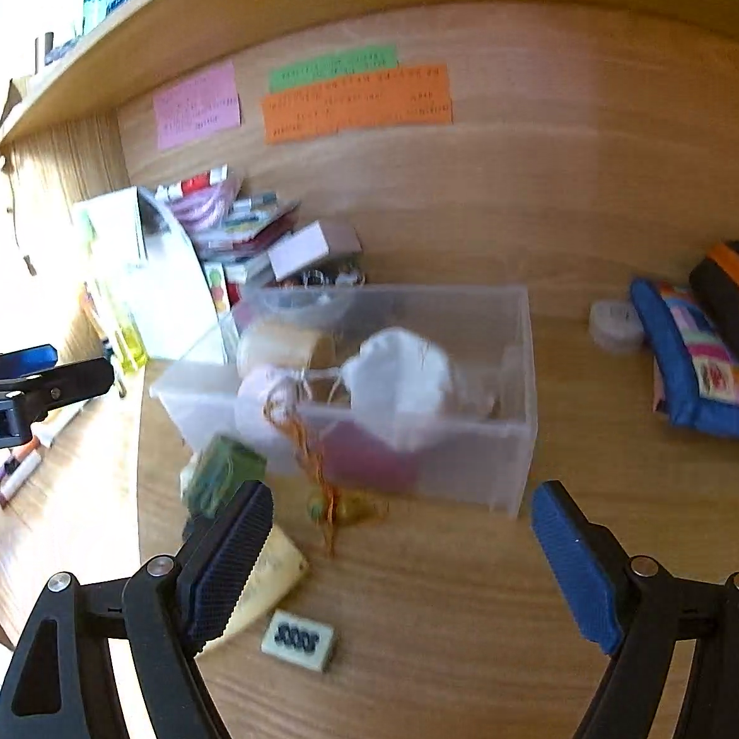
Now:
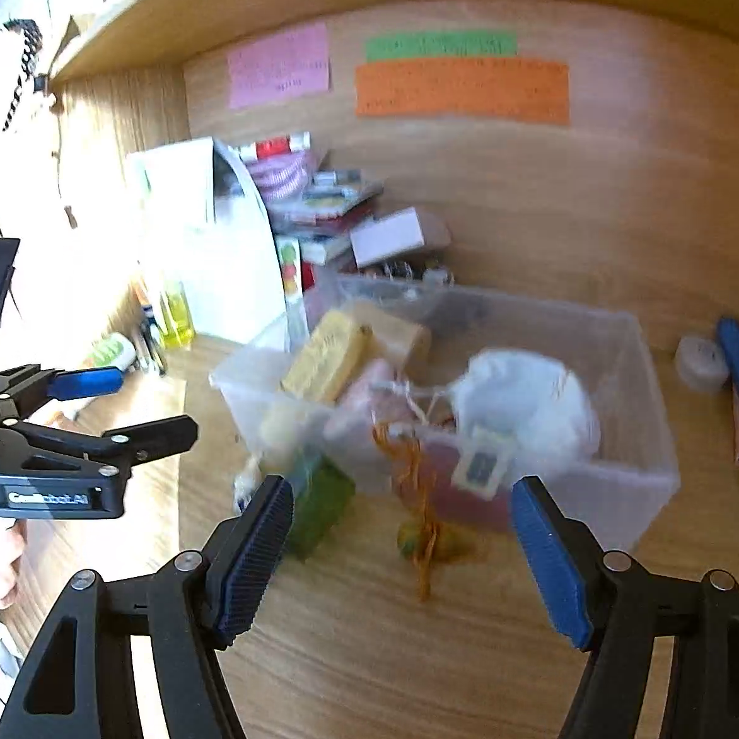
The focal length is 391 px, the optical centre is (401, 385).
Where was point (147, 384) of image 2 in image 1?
[108, 406]
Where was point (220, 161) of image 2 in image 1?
[146, 205]
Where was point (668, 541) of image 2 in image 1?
[573, 493]
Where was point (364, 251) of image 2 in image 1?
[280, 266]
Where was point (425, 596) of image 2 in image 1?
[330, 554]
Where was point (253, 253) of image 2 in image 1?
[184, 280]
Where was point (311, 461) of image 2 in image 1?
[228, 446]
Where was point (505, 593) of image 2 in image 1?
[405, 549]
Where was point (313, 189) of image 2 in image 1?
[231, 217]
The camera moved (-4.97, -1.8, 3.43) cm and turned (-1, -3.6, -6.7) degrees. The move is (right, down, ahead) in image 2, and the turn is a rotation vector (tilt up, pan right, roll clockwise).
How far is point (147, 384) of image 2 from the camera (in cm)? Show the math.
Same point in image 1: (108, 406)
Lens distortion: too large to triangulate
Depth by eye: about 33.4 cm
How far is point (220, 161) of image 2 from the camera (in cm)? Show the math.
Same point in image 1: (146, 205)
Lens distortion: too large to triangulate
Depth by eye: about 24.7 cm
